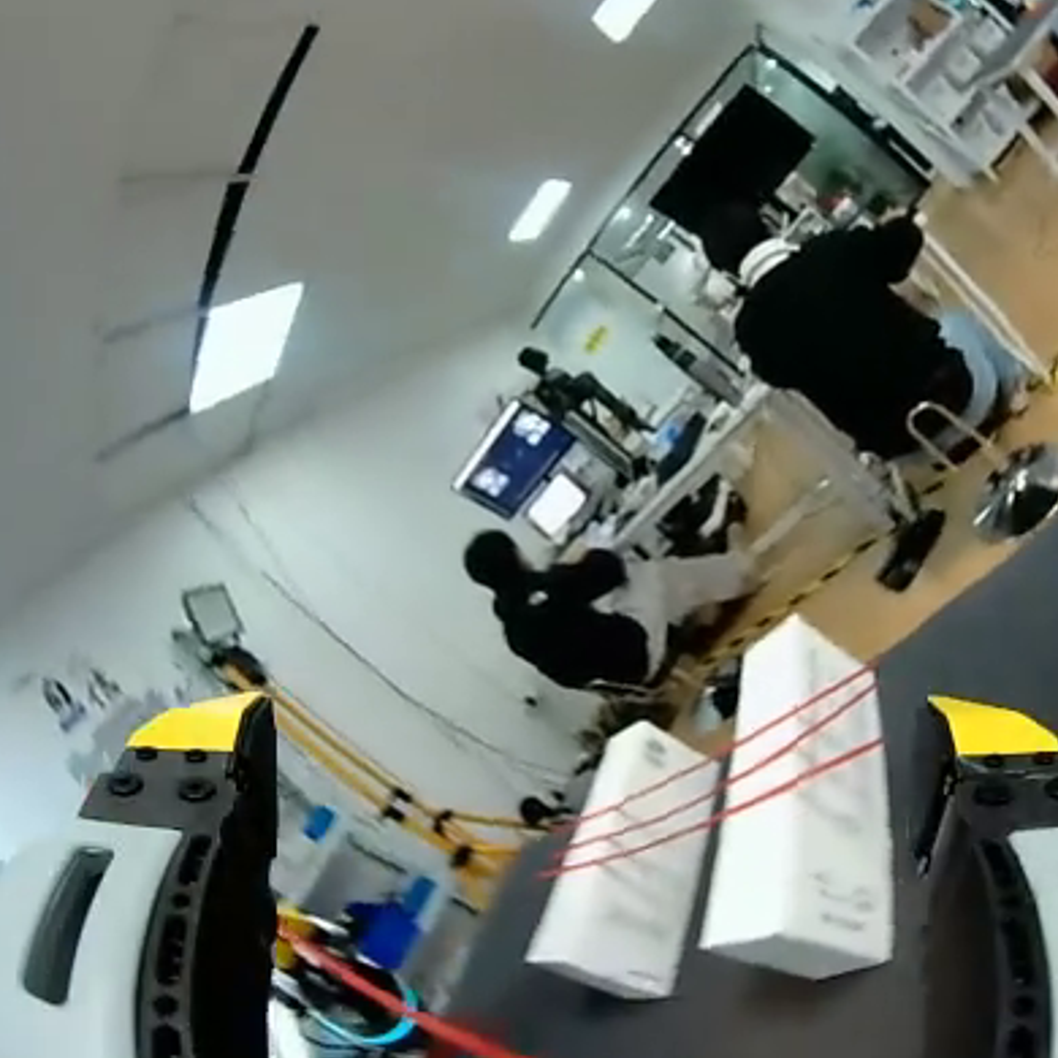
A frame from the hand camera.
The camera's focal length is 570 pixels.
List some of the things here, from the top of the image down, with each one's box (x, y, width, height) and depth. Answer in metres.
1. black wall-mounted screen: [651, 87, 163, 144], 1.775 m
2. white workbench: [602, 385, 166, 168], 2.153 m
3. computer monitor: [453, 399, 122, 119], 2.671 m
4. computer monitor: [526, 469, 65, 74], 2.811 m
5. computer monitor: [182, 583, 62, 63], 1.609 m
6. white box: [700, 619, 193, 360], 0.243 m
7. white box: [526, 722, 193, 276], 0.362 m

